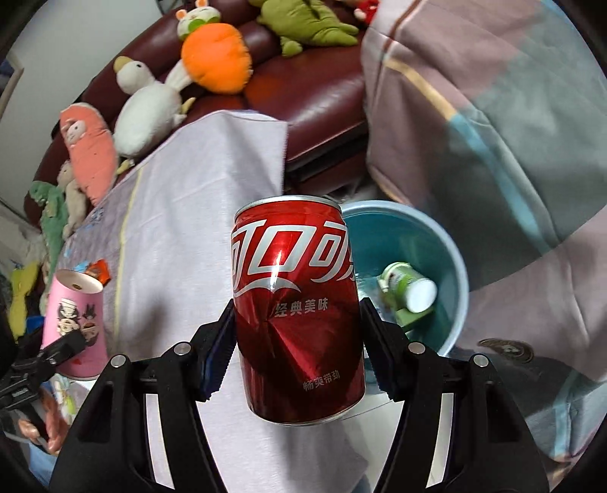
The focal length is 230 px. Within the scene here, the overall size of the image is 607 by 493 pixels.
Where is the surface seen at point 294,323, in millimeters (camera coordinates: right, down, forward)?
(-2, 27, 78)

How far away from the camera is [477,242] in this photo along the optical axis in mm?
202

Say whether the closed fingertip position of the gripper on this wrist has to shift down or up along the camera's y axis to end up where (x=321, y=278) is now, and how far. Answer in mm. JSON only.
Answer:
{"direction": "up", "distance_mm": 24}

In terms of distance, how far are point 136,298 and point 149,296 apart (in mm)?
39

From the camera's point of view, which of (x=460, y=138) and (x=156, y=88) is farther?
(x=156, y=88)

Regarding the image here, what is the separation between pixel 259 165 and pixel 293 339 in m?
0.405

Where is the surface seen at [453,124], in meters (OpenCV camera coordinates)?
(0.152, -0.119, 0.172)

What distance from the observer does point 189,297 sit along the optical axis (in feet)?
0.822

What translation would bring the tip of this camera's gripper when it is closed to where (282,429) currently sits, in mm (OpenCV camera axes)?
(-18, 147, 47)

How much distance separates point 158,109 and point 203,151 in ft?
1.250

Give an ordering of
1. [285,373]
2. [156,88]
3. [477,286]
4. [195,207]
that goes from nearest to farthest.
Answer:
[285,373]
[477,286]
[195,207]
[156,88]

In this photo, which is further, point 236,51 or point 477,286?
point 236,51

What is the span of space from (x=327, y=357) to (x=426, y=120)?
270 mm

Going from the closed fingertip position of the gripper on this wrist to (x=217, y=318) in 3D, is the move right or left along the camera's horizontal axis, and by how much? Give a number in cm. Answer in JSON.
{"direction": "left", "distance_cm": 8.9}

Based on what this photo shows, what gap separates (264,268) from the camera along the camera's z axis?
0.084 metres

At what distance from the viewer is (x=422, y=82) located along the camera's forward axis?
194 mm

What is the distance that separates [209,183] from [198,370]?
31.1cm

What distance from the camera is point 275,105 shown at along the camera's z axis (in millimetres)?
510

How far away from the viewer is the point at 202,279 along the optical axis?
254mm

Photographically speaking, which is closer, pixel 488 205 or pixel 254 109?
pixel 488 205

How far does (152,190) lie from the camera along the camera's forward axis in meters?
0.391

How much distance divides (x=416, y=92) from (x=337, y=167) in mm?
416

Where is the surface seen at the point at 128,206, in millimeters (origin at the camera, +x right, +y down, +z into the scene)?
(-384, -84, 415)

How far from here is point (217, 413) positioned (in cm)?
18.2

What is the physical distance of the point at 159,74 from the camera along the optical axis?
641 millimetres

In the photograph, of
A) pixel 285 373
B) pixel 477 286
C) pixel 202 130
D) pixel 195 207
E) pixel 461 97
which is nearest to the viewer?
pixel 285 373

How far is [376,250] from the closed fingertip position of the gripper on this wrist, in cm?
27.8
